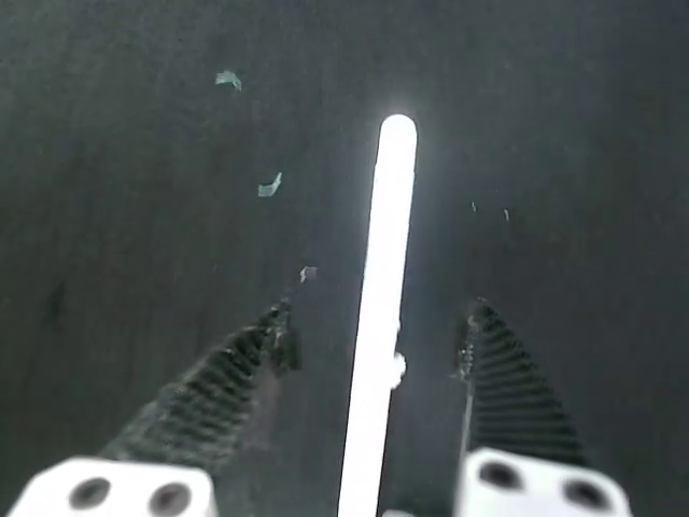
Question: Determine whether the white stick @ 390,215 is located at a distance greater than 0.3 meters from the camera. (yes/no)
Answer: No

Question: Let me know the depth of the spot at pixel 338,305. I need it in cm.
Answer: 15.9 centimeters

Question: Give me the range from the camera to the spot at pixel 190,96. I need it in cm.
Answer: 15.2 centimeters

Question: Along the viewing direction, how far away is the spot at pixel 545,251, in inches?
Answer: 6.3 inches

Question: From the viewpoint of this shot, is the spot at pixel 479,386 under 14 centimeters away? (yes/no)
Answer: Yes

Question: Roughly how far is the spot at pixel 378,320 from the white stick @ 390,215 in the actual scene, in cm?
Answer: 3.4 centimeters

